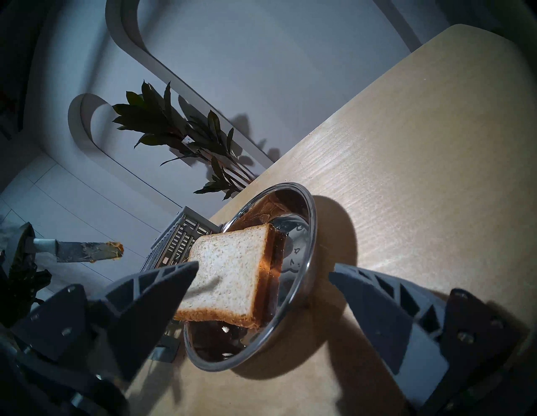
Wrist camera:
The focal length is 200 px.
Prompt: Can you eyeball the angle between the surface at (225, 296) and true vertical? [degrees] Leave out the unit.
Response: 70

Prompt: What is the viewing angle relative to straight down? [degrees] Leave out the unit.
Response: 66

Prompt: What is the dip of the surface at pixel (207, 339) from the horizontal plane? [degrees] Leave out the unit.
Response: 60

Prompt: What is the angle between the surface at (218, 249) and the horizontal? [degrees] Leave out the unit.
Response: 23

